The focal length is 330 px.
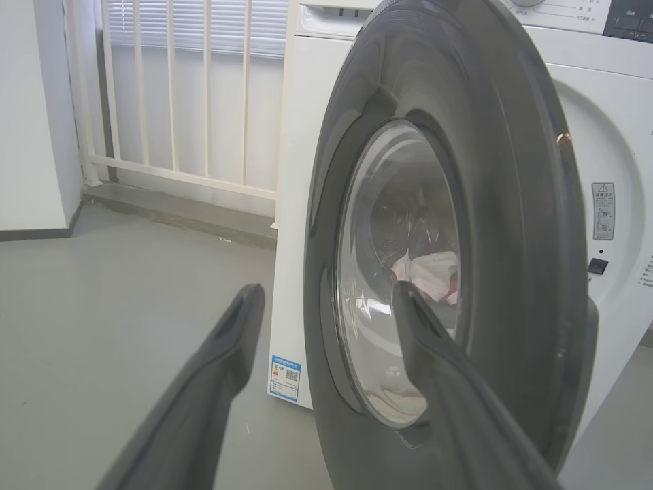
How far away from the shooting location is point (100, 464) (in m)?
0.56

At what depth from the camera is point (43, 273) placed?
3.881 ft

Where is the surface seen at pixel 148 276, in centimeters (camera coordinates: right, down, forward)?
(-66.9, 12.1, 124.2)

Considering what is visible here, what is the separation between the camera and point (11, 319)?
92.7 cm

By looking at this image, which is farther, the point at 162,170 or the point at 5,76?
the point at 162,170

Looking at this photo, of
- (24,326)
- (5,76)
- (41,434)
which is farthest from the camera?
(5,76)

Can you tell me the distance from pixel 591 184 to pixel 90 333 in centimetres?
117.2

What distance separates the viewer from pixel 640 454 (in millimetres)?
704

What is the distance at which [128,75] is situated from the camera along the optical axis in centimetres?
162.3

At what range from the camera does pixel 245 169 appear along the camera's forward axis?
1.61 meters

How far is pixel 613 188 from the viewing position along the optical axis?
0.43 m

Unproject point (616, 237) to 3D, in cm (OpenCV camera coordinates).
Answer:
(40.8, -1.1, 45.0)

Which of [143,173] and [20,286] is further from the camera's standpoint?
[143,173]

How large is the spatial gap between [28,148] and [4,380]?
1018 mm

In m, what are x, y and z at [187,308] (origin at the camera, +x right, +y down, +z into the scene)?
(-0.456, 0.211, 1.081)

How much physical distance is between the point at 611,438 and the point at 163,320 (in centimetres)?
124.2

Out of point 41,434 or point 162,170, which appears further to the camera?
point 162,170

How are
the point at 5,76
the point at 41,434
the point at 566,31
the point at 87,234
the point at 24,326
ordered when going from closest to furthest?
the point at 566,31, the point at 41,434, the point at 24,326, the point at 5,76, the point at 87,234

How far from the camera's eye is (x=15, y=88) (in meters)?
1.22

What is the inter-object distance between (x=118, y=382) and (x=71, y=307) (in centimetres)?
42.0

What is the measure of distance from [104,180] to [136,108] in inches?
21.04

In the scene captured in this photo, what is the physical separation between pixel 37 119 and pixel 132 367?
44.91 inches

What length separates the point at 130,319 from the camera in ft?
3.25
